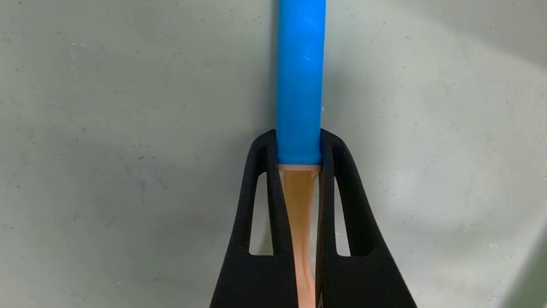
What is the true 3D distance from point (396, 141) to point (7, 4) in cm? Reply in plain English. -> My estimate is 11.9 cm.
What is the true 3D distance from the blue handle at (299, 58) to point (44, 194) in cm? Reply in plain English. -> My estimate is 9.0 cm.
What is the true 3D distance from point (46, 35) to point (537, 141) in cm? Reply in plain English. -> My estimate is 15.9 cm.
